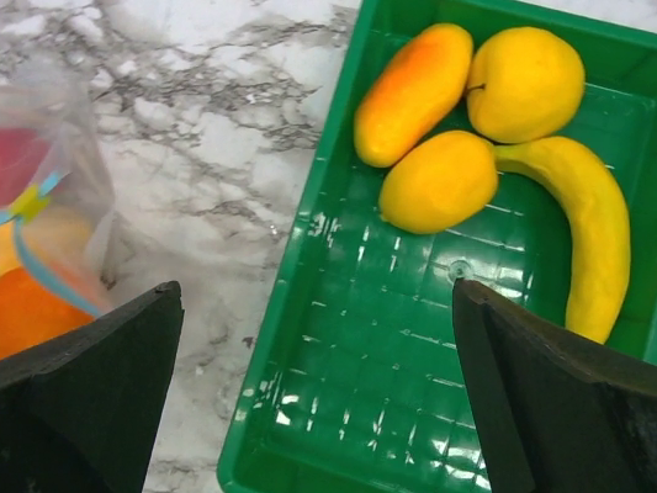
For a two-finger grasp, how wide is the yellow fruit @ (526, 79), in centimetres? About 7.6 centimetres, judging by the image.
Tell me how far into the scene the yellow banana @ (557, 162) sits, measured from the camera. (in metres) 0.315 metres from the camera.
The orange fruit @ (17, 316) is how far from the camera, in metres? It's 0.269 metres away.
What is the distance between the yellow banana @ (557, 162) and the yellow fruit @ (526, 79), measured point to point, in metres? Somewhere around 0.057 metres.
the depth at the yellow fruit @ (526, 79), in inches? Close to 12.1 inches.
